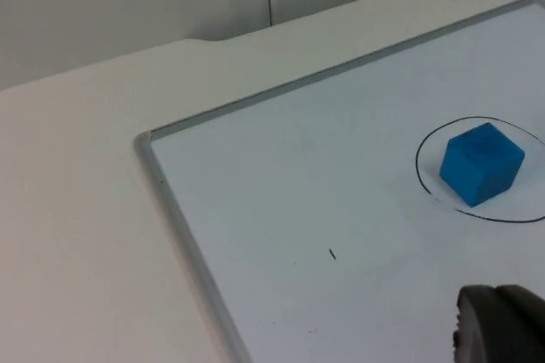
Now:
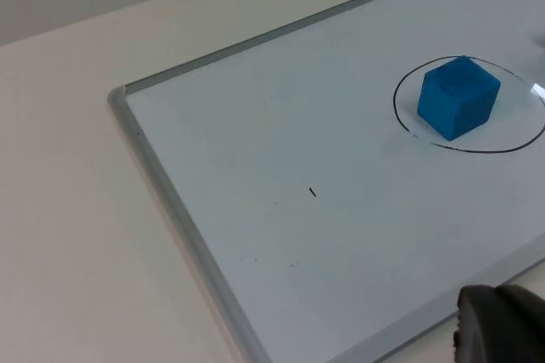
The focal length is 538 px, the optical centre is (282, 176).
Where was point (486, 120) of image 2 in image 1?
[509, 187]
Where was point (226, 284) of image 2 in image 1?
[242, 348]
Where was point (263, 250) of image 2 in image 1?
[280, 314]
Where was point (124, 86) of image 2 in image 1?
[150, 132]
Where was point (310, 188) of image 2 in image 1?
[330, 250]
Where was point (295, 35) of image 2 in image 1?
[320, 86]
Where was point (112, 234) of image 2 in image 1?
[132, 287]
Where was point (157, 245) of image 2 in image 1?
[176, 302]
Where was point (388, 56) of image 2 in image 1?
[411, 113]
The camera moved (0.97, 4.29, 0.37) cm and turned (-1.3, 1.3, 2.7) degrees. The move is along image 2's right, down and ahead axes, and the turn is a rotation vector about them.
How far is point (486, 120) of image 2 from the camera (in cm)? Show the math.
Match in image 1: (509, 187)
Lens distortion: small
With the camera's turn undone = (509, 187) rotated by (1.3, -1.3, -2.7) degrees = (495, 164)
Shift in y = 164 - 120 = 44 px
Pixels from centre = 164 - 176 = -12 px
Depth = (focal length · move down - pixels from centre · move ahead) / shift = (538 · 4.29 - (-12) · 0.37) / 44 = (2308.02 - (-4.44)) / 44 = 2312.46 / 44 = 52.6 cm
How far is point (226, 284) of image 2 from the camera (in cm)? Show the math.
Match in image 1: (242, 348)
Lens distortion: small
With the camera's turn undone = (242, 348) rotated by (1.3, -1.3, -2.7) degrees = (238, 337)
Shift in y = 337 - 284 = 53 px
Pixels from centre = 337 - 176 = 161 px
Depth = (focal length · move down - pixels from centre · move ahead) / shift = (538 · 4.29 - 161 · 0.37) / 53 = (2308.02 - 59.57) / 53 = 2248.45 / 53 = 42.4 cm
